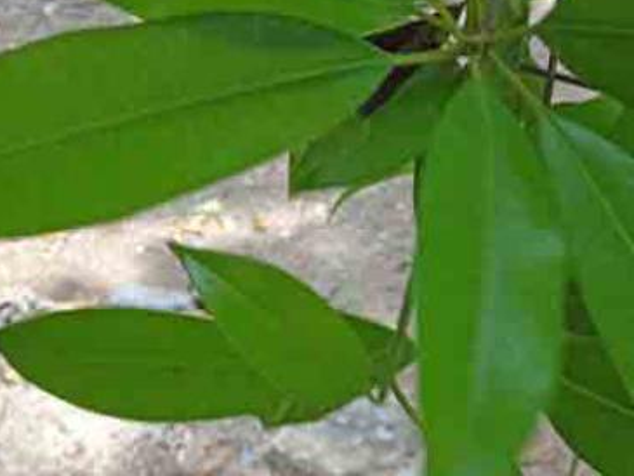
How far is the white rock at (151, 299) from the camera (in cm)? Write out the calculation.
Endpoints: (108, 296), (196, 303)
Physical size ≈ 11.7 cm
Apparent size = √((196 - 108)² + (303 - 296)²) = 88 px
Focal length ≈ 1900 px
Depth = focal length × physical size / apparent size = 1900 × 11.7 / 88 = 252.6 cm
